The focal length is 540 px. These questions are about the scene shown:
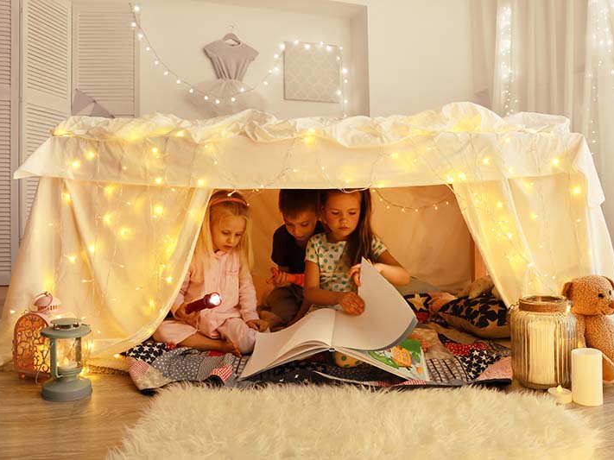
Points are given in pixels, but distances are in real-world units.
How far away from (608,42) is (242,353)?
8.85 feet

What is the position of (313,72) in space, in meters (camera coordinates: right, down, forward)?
(0.05, -1.25, 4.25)

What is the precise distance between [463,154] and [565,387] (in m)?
0.65

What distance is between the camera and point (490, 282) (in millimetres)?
1882

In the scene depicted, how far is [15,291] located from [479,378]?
4.15ft

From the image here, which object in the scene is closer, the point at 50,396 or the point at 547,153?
the point at 50,396

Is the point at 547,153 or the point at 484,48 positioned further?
the point at 484,48

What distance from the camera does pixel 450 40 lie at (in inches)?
172

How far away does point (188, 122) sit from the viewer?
1.52 m

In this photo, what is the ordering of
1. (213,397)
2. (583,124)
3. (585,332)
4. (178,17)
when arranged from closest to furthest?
(213,397), (585,332), (583,124), (178,17)

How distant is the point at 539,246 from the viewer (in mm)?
1567

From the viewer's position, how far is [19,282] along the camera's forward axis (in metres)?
1.49

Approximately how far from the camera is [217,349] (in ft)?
5.15

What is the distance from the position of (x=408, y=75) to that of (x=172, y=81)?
185 centimetres

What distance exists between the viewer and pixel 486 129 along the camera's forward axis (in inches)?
59.7

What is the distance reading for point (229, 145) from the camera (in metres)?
1.48

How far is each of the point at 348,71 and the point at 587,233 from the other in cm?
321

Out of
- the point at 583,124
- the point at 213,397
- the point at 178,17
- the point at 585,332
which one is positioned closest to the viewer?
the point at 213,397

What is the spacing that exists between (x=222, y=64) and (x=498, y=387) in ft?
11.0

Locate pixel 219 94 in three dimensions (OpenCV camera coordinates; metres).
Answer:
(-0.65, -1.00, 3.96)

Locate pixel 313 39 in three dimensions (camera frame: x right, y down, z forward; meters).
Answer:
(0.06, -1.54, 4.31)

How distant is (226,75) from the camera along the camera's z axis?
4021 millimetres

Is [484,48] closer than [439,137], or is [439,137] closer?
[439,137]
